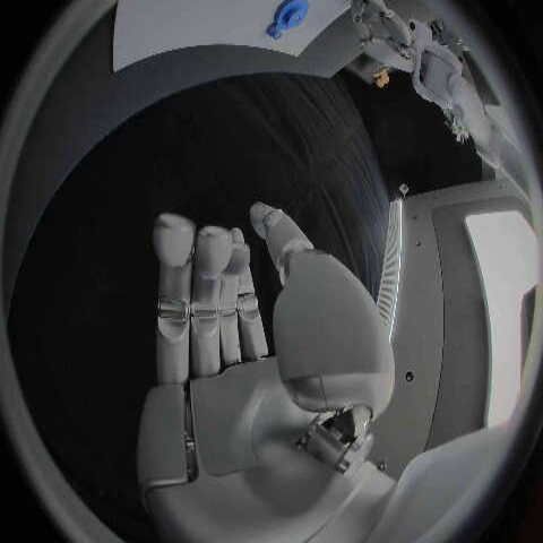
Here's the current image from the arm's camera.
Input: By what amount is the point at <341, 141> deeper than the point at <208, 109> in millimeters? Answer in a sentence.
Output: The depth of the point at <341, 141> minus the depth of the point at <208, 109> comes out to 771 mm.
Input: What distance separates the point at <195, 158> from the camera in millimeters? Answer in a sentence.
Output: In this image, the depth of the point at <195, 158> is roughly 494 mm.
Input: What distance separates the point at <326, 183> from the camera in millimeters? Answer in a sentence.
Output: Judging by eye, the point at <326, 183> is 1041 mm from the camera.
Input: From the camera, how far is the point at <175, 205> in millimeters? Answer in a sentence.
Output: The camera's distance to the point at <175, 205> comes out to 460 mm.
